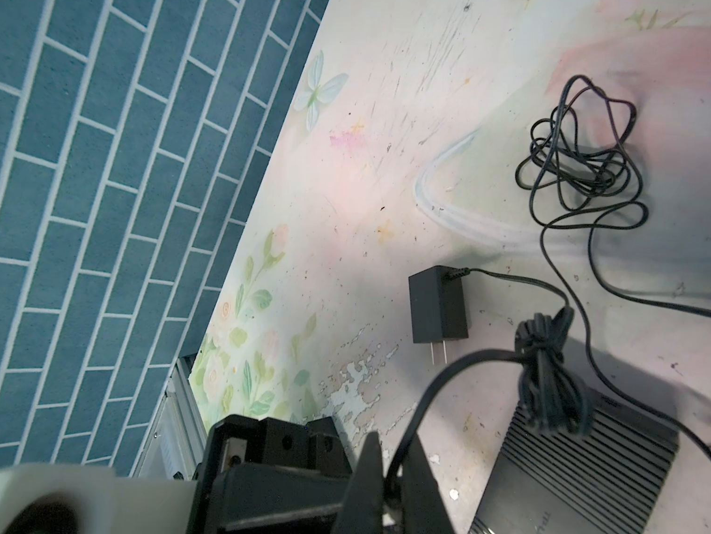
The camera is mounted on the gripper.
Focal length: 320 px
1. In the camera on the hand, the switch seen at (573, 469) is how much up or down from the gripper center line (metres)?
0.070 m down.
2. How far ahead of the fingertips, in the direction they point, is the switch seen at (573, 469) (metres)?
0.037 m.
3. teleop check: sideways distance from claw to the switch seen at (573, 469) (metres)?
0.095 m right.
